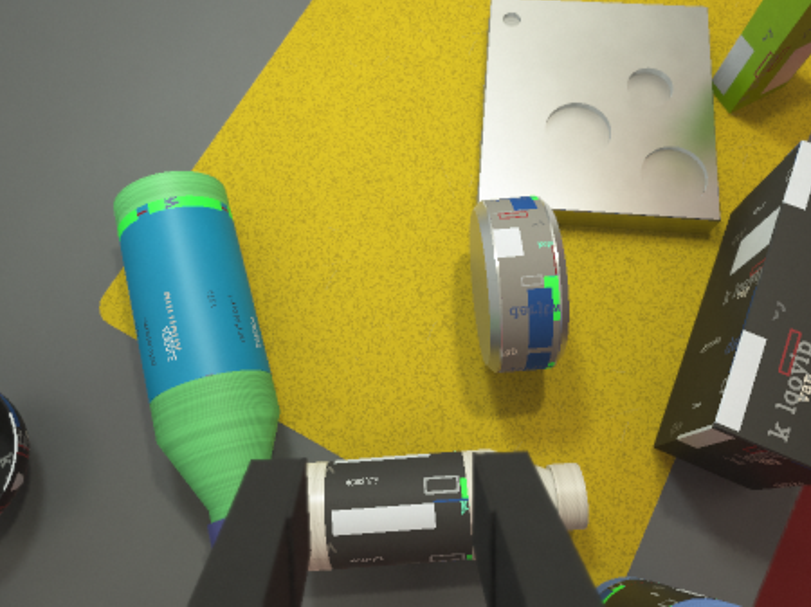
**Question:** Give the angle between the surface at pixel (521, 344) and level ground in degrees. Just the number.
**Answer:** 58

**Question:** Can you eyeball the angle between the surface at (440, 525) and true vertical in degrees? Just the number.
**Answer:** 70

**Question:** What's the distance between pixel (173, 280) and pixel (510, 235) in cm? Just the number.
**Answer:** 16.1

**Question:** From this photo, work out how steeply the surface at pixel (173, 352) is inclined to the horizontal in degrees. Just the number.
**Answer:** 12

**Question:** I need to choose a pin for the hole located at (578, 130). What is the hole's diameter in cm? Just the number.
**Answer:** 3.7

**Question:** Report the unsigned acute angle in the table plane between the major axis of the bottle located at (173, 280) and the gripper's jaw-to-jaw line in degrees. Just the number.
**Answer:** 75

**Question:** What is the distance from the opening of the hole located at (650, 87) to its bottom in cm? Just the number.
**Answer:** 0.5

